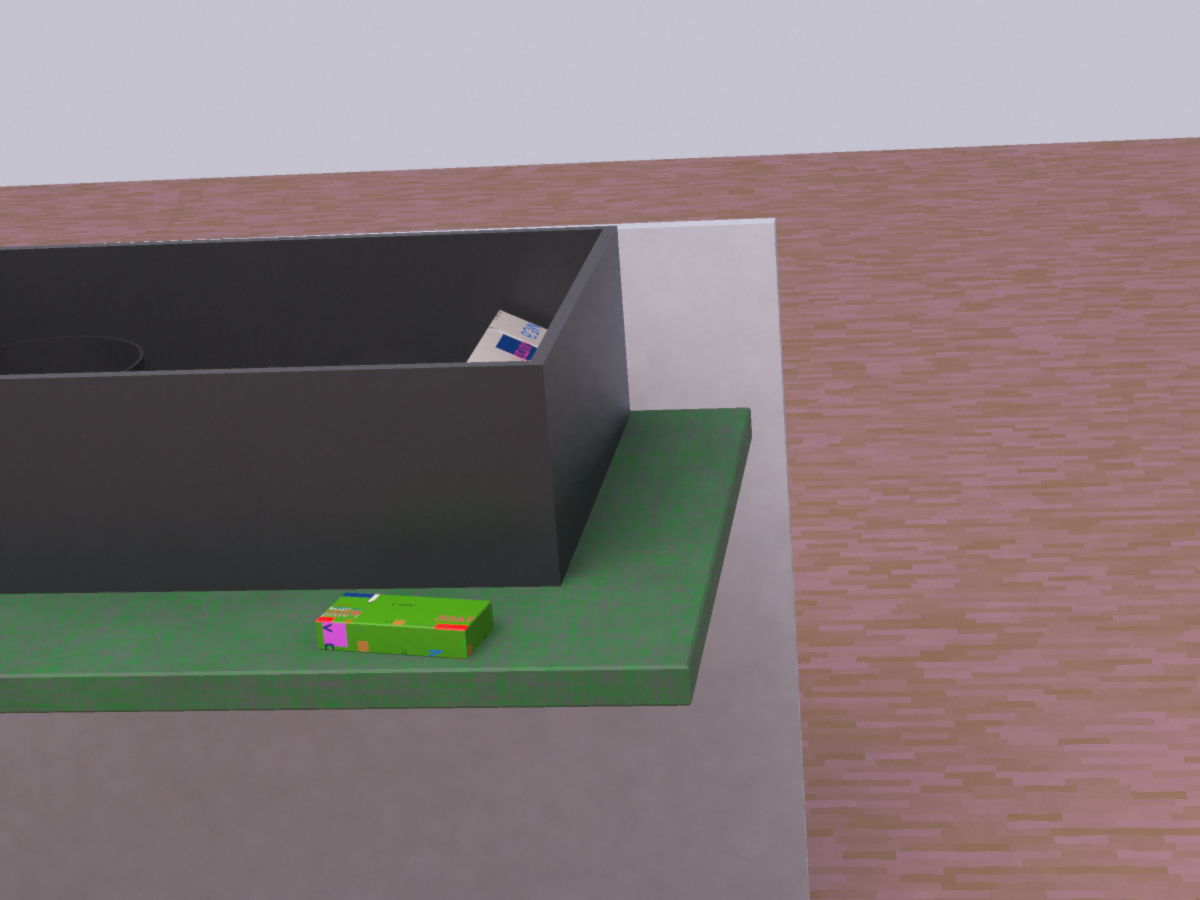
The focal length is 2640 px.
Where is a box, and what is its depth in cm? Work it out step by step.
Pixel: (405, 625)
Edges: (316, 620), (491, 630)
Size in pixels = √((491 - 316)² + (630 - 620)²) = 175 px
Real size ≈ 12.2 cm
Depth = focal length × real size / size in pixels = 2640 × 12.2 / 175 = 184.0 cm
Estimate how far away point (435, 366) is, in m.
1.89
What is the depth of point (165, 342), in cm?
233.2
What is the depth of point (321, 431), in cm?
191.7
